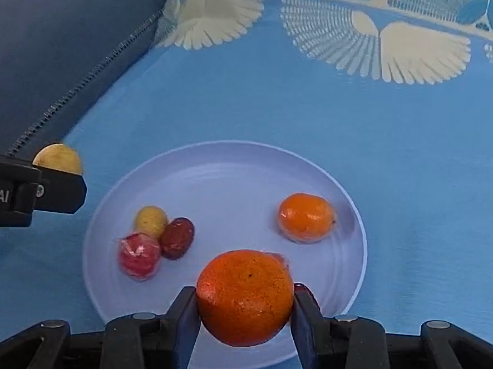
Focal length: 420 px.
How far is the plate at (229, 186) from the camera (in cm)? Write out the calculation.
Physical size ~ 20.1 cm
Edges: (87, 232), (363, 226)
Size in pixels = sqrt((363 - 87)**2 + (232 - 226)**2) = 276 px
Distance from the camera = focal length * physical size / size in pixels = 420 * 20.1 / 276 = 30.6 cm
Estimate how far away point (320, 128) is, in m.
0.40
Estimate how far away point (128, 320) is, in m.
0.10
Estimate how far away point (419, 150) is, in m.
0.38
